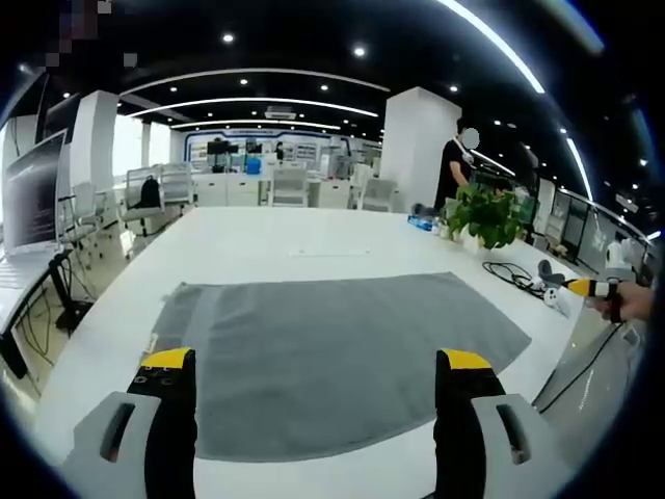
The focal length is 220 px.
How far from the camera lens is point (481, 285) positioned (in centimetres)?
52.8

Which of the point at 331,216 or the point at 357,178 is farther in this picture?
the point at 357,178

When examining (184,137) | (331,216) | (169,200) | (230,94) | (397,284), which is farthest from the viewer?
(184,137)

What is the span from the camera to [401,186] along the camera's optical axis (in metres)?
3.348

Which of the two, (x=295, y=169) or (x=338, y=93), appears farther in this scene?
(x=338, y=93)

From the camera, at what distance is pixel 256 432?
6.51 inches

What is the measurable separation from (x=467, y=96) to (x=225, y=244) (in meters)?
4.321

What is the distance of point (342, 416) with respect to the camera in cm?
19.8

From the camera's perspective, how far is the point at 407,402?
0.702 feet

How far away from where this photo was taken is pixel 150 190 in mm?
1888

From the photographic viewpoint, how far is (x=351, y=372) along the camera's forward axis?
0.261 m

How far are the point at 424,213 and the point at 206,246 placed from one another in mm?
990

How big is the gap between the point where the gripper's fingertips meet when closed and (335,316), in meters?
0.254

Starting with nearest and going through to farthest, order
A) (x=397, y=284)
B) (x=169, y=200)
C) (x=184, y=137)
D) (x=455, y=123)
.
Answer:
(x=397, y=284)
(x=169, y=200)
(x=455, y=123)
(x=184, y=137)

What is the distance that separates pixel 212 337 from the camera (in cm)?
28.4

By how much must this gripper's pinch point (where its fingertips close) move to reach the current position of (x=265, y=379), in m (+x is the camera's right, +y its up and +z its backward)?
(-0.071, -0.107, -0.111)

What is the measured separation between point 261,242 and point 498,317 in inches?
26.87

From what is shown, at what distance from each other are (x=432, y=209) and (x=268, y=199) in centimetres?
227.4

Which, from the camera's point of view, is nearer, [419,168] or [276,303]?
[276,303]

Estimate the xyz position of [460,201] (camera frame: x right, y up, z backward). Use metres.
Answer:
(0.598, 0.229, -0.812)

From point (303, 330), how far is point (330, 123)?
6485 millimetres

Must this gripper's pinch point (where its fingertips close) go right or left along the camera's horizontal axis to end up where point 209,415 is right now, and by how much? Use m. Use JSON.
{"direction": "left", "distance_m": 0.125}

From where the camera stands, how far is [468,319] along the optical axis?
0.380 meters

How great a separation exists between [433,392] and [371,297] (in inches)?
9.38

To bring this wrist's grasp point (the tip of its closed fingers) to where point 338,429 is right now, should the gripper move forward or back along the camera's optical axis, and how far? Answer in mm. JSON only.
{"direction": "forward", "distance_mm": 57}

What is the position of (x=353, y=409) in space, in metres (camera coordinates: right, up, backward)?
(0.034, -0.181, -0.208)

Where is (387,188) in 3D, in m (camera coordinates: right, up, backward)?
(0.899, 0.928, -2.985)
